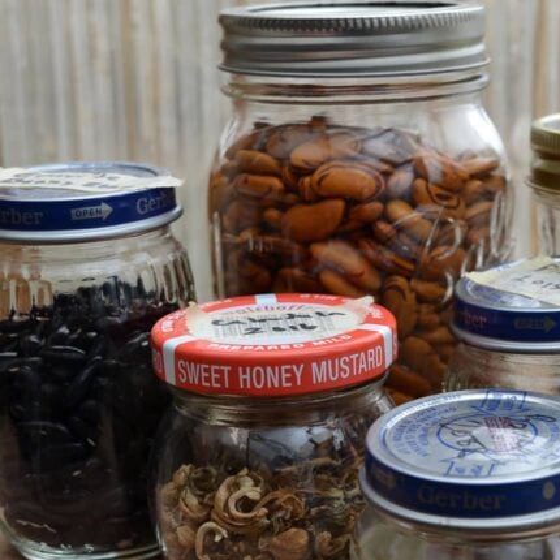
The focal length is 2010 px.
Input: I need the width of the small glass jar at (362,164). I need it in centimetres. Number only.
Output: 7
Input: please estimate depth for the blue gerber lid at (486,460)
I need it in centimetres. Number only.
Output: 43
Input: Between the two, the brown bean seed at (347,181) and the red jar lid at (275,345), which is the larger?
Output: red jar lid
